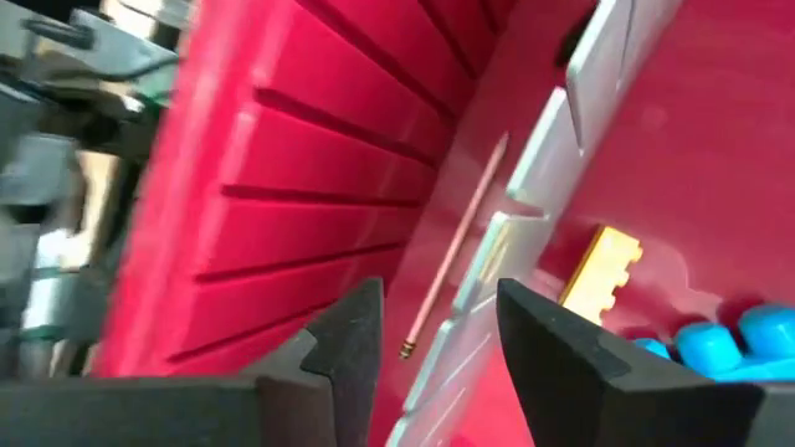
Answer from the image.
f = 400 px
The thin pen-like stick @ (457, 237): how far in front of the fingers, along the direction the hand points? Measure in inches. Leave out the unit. 7.2
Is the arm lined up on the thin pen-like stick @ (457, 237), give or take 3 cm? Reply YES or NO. NO
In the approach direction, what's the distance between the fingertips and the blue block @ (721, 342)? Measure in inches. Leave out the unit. 3.5
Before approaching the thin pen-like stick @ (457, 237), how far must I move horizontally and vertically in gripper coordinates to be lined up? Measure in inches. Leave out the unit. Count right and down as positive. +1.1, +2.4
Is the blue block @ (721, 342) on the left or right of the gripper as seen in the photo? right
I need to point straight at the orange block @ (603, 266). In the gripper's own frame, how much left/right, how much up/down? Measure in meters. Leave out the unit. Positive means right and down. +0.108, +0.053
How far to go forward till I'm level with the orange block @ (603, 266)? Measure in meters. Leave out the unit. 0.120
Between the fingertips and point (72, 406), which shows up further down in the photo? point (72, 406)
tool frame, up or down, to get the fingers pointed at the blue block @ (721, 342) down
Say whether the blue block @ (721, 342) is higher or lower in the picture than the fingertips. lower
